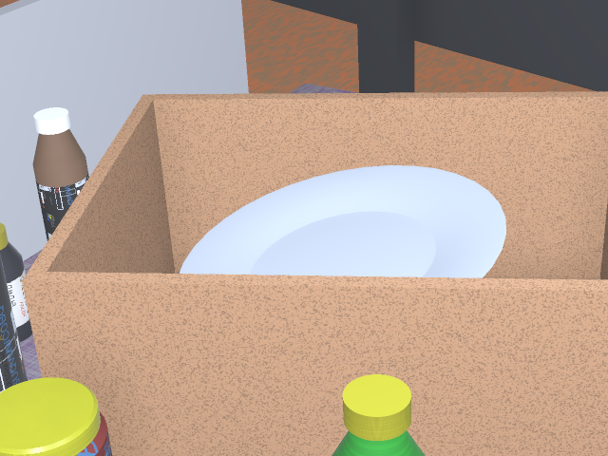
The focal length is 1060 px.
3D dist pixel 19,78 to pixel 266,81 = 2178 millimeters
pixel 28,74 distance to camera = 1092 millimeters
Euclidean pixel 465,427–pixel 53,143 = 462 millimeters
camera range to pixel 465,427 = 654 millimeters
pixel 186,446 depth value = 686 millimeters
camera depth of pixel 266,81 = 3233 millimeters
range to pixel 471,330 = 619 millimeters
